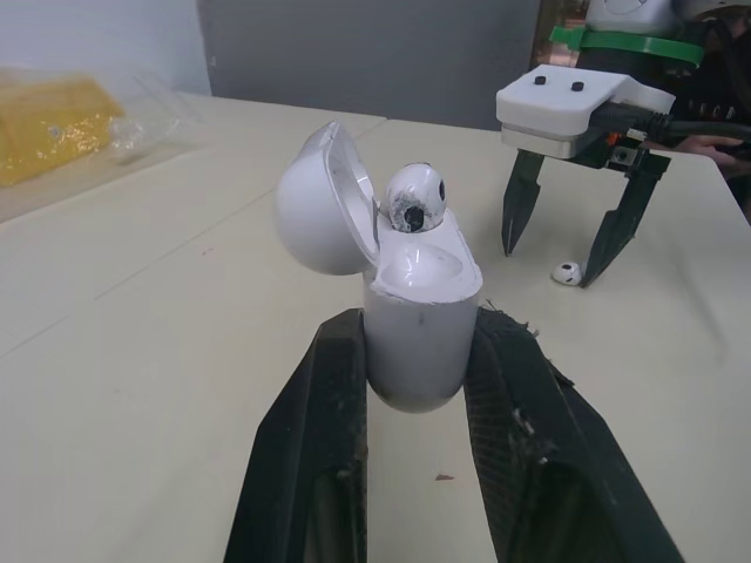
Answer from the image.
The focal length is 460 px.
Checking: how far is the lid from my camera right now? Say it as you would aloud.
three inches
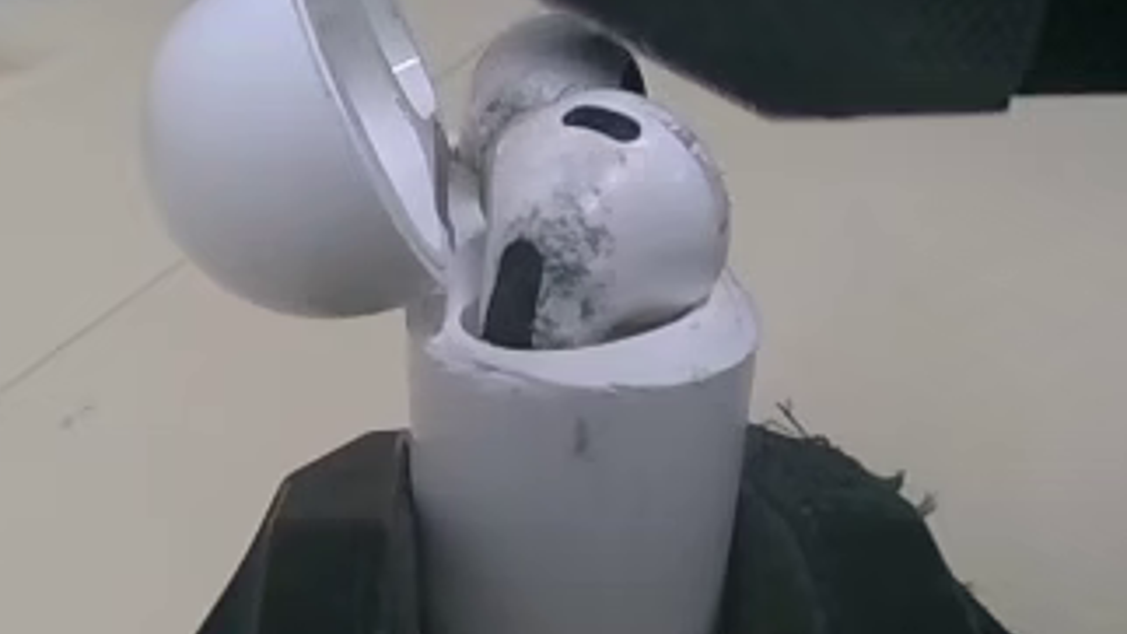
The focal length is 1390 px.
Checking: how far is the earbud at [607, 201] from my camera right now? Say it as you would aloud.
three inches
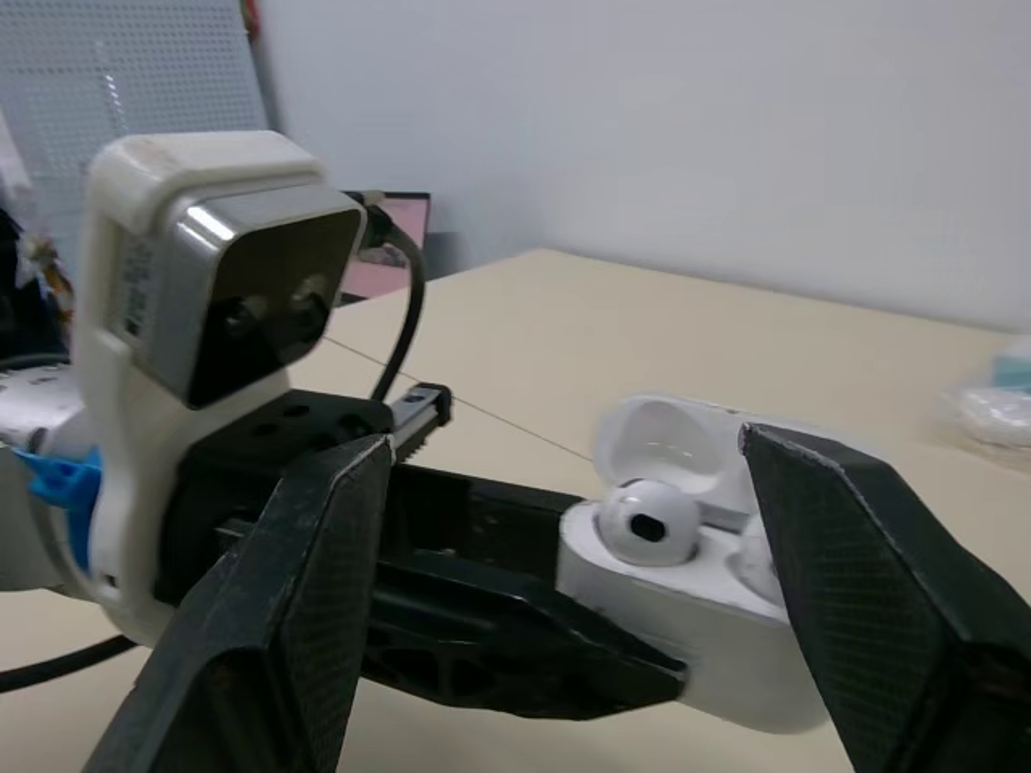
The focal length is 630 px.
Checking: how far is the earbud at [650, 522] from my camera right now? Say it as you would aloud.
four inches
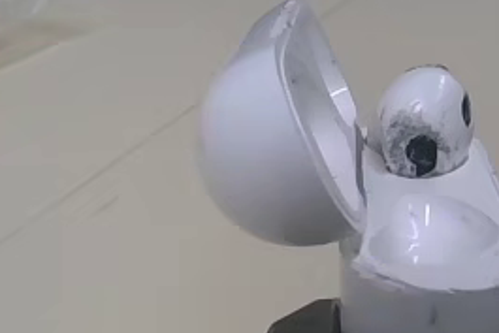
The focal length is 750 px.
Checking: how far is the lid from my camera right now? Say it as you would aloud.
three inches
